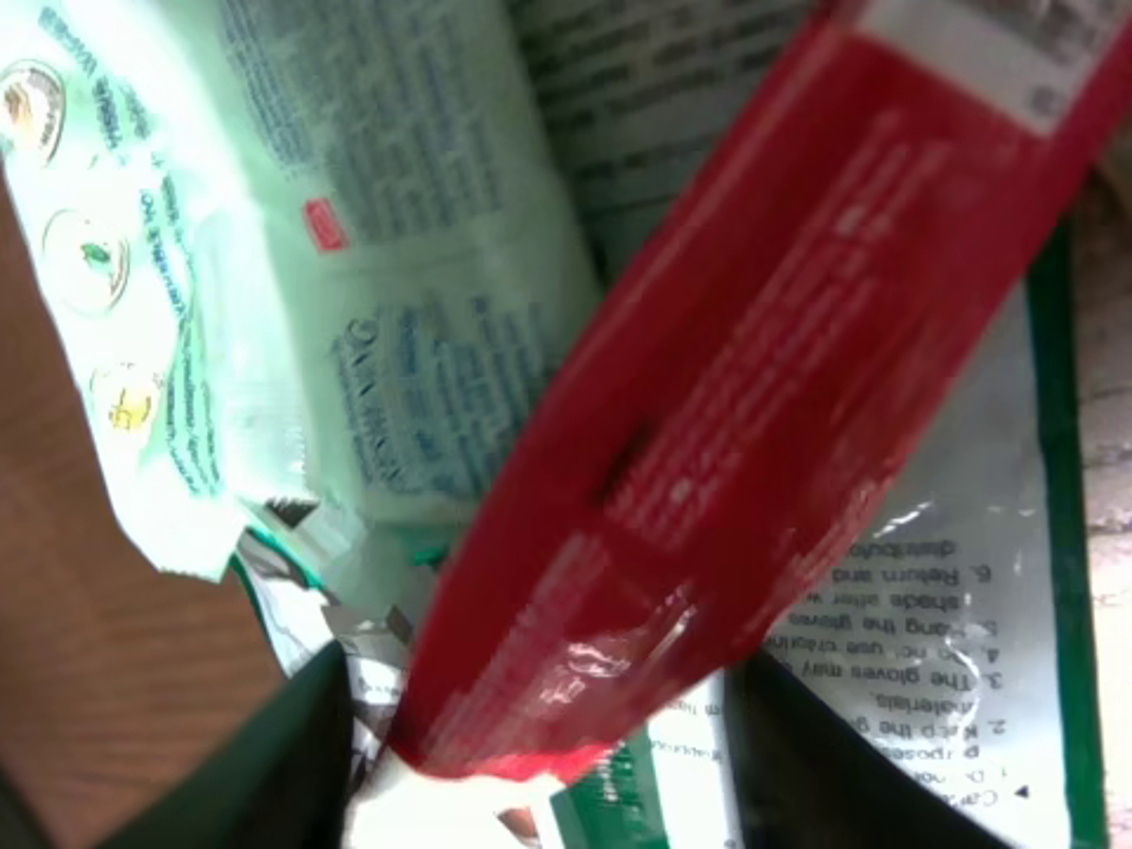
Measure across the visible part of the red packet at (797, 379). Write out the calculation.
Physical size ~ 2.8 cm
Edges: (631, 272), (908, 450)
Size in pixels = sqrt((908 - 631)**2 + (450 - 272)**2) = 329 px
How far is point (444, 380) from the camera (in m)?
0.07
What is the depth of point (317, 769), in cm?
7.6
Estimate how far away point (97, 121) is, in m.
0.09
